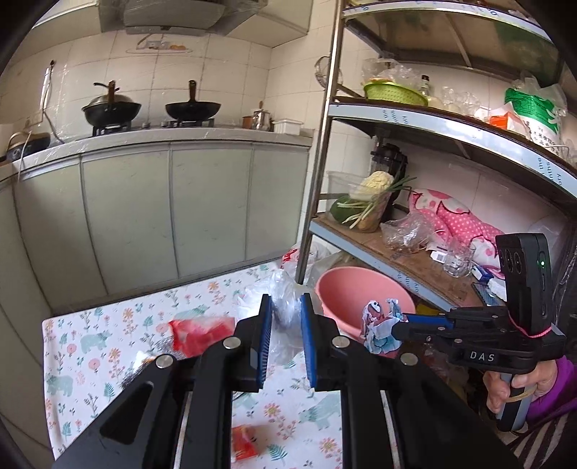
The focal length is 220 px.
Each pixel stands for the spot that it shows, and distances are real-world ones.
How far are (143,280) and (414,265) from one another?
1.100m

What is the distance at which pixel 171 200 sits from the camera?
33.55 inches

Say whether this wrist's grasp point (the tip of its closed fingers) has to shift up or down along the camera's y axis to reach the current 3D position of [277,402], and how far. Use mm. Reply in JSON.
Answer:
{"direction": "down", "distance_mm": 162}

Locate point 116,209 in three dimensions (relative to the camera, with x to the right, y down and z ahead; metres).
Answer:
(-0.692, -0.145, 0.702)

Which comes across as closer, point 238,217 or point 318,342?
point 318,342

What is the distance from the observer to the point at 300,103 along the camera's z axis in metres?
1.168

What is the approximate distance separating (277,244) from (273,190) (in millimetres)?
347

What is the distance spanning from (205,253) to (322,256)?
0.593 metres

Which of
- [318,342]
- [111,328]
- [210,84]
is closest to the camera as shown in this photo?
[318,342]

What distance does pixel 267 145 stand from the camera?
1024 mm

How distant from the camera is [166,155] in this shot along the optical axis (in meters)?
0.754

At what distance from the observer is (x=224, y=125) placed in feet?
4.378

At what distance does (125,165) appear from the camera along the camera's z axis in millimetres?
657

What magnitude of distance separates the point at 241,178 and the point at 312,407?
38.88 inches

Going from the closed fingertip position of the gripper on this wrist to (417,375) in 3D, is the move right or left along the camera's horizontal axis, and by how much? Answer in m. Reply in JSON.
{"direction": "right", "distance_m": 0.043}

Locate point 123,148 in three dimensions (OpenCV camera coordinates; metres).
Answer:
(-0.626, -0.370, 0.620)

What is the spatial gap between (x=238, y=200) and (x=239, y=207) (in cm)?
4.2

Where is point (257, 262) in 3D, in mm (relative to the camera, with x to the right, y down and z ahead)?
(-178, 105, 1336)

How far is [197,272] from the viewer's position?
1.094 metres

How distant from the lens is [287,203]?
1.267 metres

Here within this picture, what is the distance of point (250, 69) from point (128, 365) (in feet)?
5.794

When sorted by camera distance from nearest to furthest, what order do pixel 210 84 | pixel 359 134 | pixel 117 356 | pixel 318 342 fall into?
pixel 318 342, pixel 117 356, pixel 359 134, pixel 210 84

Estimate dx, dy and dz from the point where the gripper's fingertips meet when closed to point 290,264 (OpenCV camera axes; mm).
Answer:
(20, 61, 981)

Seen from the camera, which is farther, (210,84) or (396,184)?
(210,84)

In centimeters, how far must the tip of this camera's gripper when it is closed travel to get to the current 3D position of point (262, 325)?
4.1

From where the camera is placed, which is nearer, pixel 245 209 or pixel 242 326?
pixel 242 326

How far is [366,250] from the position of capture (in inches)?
23.16
